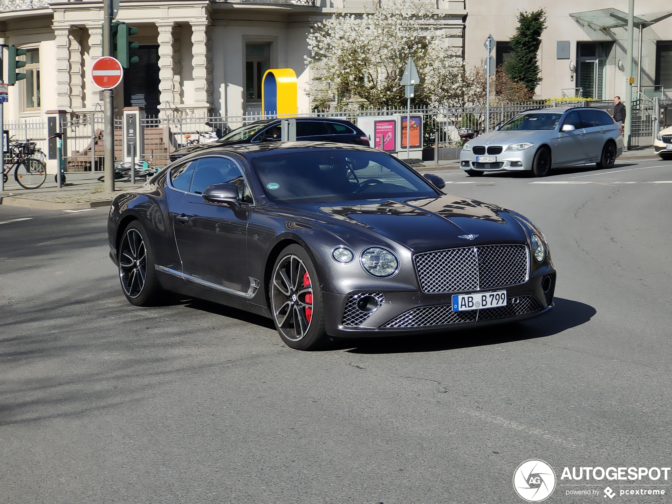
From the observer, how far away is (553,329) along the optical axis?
7.11 metres

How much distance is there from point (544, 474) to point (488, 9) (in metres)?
38.2

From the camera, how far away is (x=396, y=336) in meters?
6.29

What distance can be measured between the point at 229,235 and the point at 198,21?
27.8m

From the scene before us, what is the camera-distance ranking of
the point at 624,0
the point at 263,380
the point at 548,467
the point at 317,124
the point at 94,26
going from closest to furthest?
the point at 548,467, the point at 263,380, the point at 317,124, the point at 94,26, the point at 624,0

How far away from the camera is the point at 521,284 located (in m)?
6.51

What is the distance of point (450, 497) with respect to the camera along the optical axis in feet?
12.6

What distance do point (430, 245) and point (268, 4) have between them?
1186 inches

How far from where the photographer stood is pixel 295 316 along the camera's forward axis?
21.5ft

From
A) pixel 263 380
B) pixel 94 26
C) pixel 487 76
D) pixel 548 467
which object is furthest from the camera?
pixel 94 26

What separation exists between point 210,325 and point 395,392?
252 cm

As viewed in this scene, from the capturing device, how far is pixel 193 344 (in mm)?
6852

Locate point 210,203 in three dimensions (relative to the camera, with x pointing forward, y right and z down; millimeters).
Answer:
(7570, -1017, -392)

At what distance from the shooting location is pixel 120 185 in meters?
22.4

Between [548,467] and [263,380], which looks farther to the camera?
[263,380]

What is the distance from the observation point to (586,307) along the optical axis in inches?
313

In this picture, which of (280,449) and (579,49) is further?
(579,49)

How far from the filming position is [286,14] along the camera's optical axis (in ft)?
119

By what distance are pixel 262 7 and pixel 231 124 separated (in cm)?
541

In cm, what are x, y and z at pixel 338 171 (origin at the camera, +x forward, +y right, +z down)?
(752, 2, -65)

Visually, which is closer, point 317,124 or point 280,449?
point 280,449

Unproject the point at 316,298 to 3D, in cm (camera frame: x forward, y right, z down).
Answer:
(624, -13, 31)

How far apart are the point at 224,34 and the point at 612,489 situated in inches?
1299
